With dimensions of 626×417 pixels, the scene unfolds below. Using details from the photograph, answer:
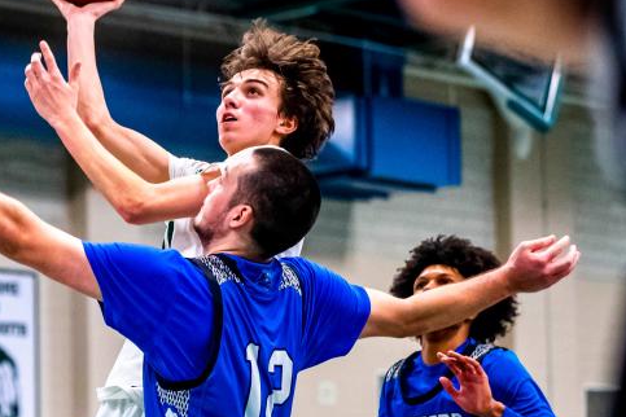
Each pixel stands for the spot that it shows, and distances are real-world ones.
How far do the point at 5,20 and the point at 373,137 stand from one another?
3.69 m

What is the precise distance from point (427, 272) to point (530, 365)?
1392 centimetres

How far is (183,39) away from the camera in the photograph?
61.8ft

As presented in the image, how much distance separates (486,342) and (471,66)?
728 centimetres

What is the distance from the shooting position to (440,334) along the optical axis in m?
6.85

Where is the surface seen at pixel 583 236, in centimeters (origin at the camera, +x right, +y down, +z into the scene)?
(311, 32, 2172)

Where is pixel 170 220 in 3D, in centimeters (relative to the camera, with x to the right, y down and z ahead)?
(-45, 4, 587)

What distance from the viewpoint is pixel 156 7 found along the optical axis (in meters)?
18.8

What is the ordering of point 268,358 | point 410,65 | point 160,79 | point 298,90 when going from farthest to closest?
point 410,65, point 160,79, point 298,90, point 268,358

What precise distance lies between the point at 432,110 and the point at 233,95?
12849 millimetres

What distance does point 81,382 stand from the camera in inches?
694

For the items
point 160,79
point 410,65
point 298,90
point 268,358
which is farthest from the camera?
point 410,65

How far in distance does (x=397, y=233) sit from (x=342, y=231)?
83cm

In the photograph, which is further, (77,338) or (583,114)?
(583,114)

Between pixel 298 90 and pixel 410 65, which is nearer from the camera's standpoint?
pixel 298 90

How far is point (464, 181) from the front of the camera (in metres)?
21.1

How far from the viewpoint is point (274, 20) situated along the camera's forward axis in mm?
18632

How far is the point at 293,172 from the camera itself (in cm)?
507

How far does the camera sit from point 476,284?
5.40 m

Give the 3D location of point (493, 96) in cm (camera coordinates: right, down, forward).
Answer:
(205, -128, 2147)

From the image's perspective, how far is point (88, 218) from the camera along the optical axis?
1780 centimetres

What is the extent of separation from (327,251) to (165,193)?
14237mm

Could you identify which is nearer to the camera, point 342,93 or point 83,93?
point 83,93
